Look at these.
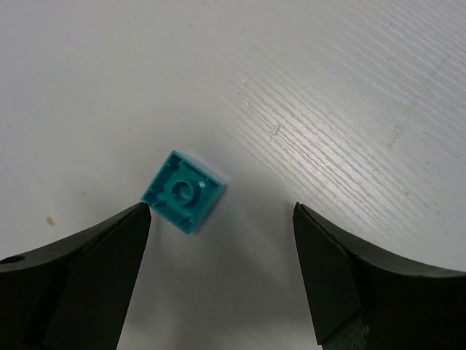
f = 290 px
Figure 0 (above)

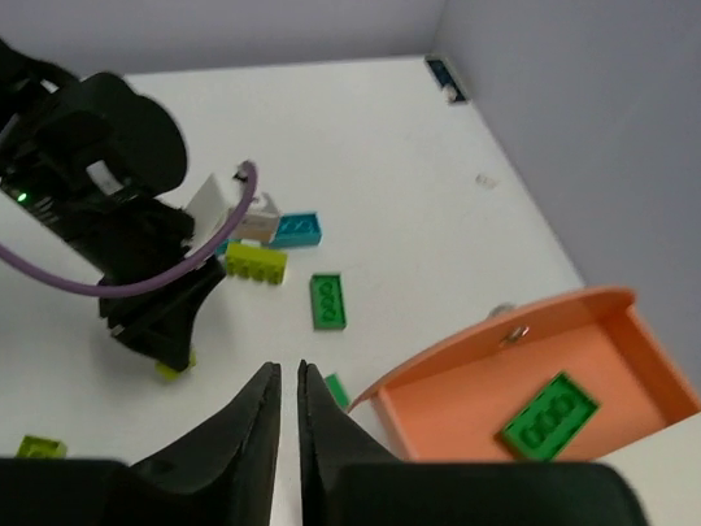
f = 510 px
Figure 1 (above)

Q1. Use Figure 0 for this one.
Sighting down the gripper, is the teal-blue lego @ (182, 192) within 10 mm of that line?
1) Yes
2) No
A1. 2) No

